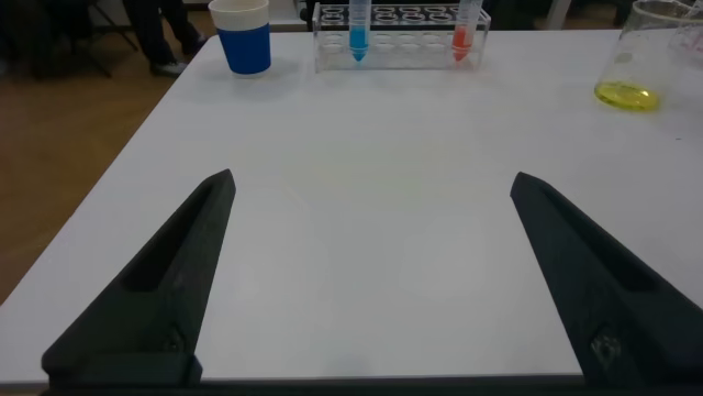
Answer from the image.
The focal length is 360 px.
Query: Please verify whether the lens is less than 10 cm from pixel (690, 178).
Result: no
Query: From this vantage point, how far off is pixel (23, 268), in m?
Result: 1.138 m
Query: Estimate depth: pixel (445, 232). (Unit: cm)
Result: 29.3 cm
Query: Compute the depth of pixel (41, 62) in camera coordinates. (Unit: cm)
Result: 202.3 cm
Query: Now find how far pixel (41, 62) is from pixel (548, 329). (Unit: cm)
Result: 274.0 cm
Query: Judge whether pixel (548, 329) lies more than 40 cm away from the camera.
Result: no
